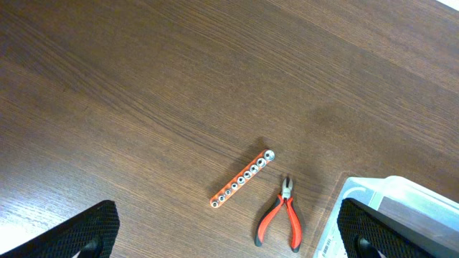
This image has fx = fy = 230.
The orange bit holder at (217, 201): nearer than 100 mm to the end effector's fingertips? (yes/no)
No.
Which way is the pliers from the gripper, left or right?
Right.
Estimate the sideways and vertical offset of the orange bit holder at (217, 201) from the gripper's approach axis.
19 mm left, then 180 mm down.
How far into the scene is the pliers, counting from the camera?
355 mm.
